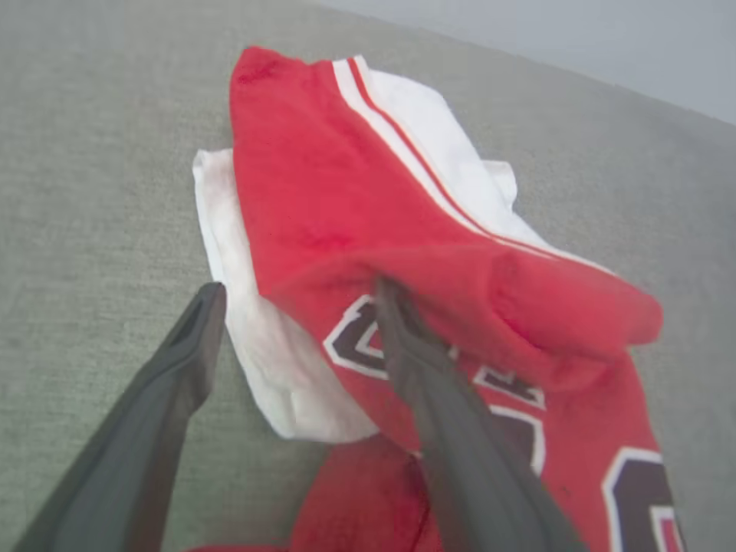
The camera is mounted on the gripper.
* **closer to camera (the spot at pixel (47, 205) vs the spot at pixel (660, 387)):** the spot at pixel (47, 205)
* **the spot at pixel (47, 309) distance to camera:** 12.3 centimetres
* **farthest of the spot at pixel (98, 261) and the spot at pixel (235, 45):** the spot at pixel (235, 45)
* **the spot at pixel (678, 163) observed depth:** 33.4 centimetres
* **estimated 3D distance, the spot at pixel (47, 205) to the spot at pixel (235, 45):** 16.1 centimetres
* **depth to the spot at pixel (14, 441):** 10.6 centimetres
